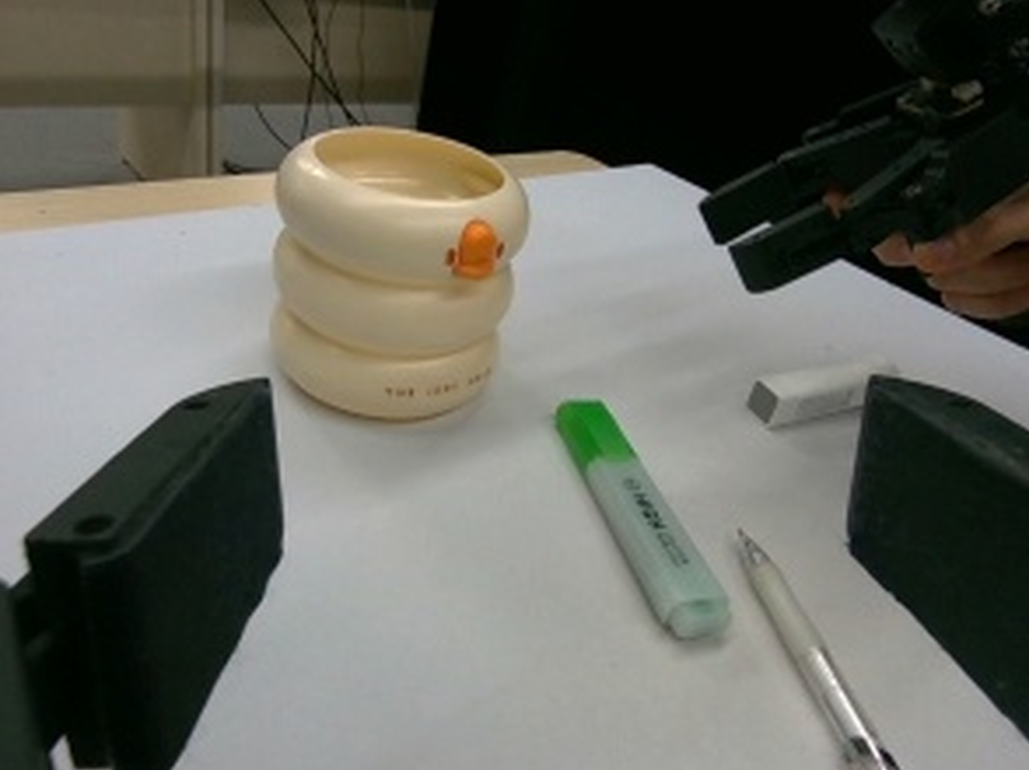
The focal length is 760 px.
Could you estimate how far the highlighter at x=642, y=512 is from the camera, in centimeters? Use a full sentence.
The highlighter at x=642, y=512 appears at a camera distance of 28.9 cm.
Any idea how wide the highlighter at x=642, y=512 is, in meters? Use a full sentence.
To fit around the highlighter at x=642, y=512, the fingers should spread 0.023 m.
